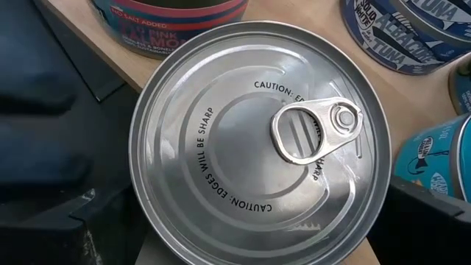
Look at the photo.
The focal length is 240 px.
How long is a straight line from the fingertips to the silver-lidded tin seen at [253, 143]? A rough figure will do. About 3 centimeters.
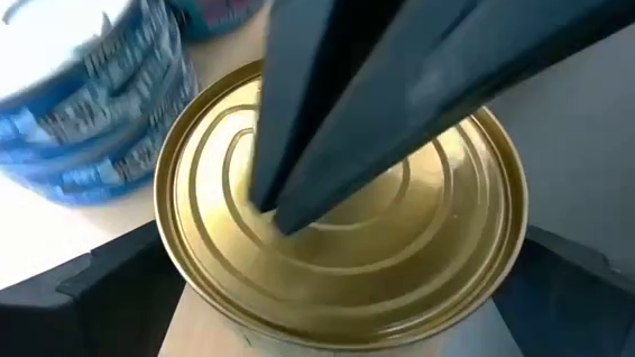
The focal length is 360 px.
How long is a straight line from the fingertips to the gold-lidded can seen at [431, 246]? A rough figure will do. About 4 centimeters.
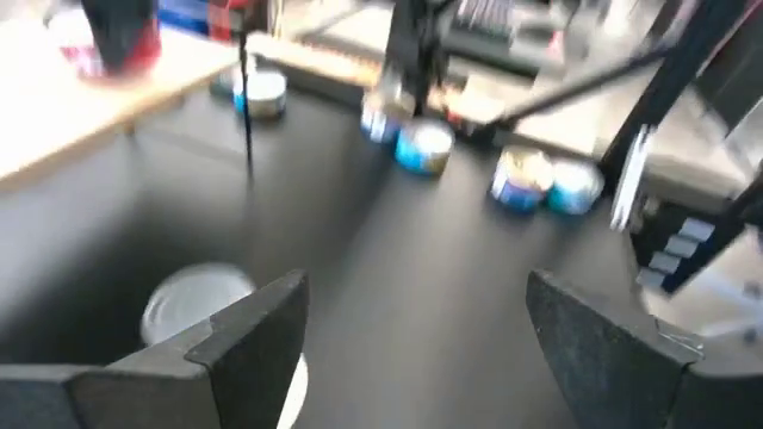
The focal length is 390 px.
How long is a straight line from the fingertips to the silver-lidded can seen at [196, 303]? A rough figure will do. About 28 centimeters.
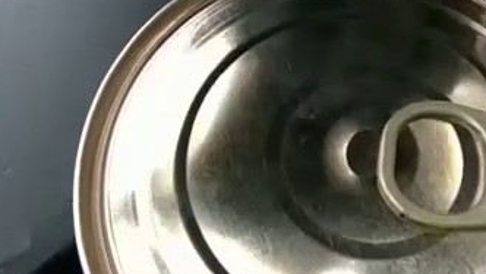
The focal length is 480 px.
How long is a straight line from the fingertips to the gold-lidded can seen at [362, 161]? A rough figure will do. About 4 centimeters.
